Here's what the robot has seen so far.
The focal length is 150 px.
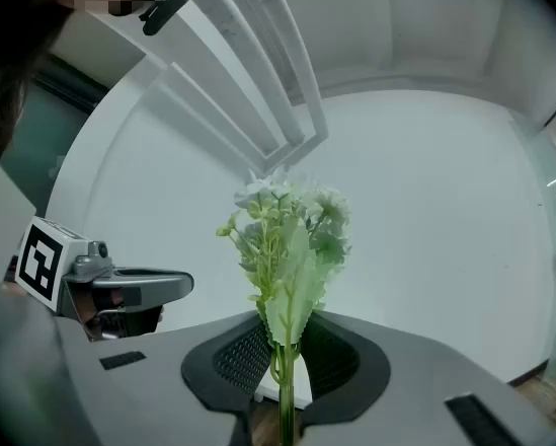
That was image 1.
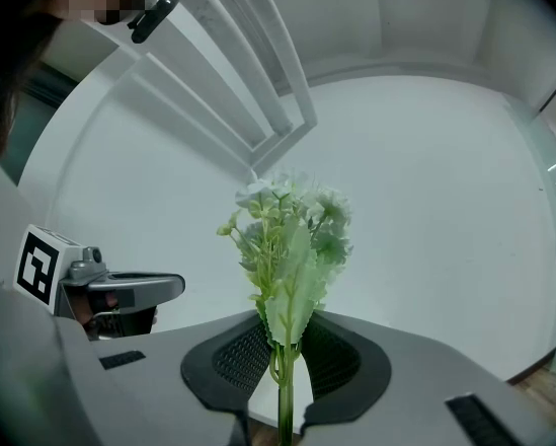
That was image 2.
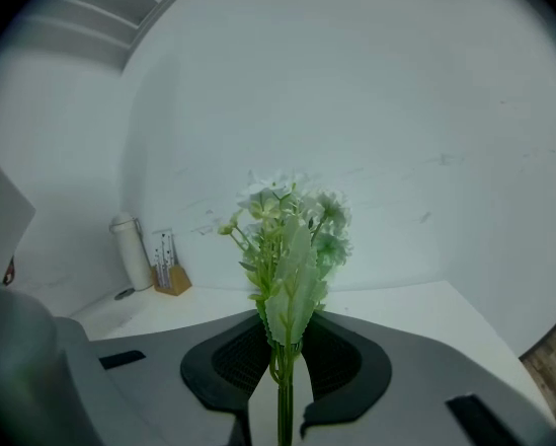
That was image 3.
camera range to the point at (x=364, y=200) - 183 mm
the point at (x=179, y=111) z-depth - 245 mm
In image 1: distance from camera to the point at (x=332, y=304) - 740 mm
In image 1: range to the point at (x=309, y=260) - 80 mm
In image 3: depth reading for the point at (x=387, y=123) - 156 mm
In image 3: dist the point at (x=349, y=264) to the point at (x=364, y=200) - 94 mm
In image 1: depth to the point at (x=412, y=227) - 651 mm
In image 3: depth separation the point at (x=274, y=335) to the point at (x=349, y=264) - 129 mm
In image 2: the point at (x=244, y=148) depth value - 1100 mm
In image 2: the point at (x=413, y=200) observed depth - 615 mm
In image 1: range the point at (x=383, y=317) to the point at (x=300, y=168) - 1075 mm
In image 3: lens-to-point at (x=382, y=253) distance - 187 mm
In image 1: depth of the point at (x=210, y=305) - 655 mm
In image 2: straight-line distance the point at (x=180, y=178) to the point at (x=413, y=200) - 1128 mm
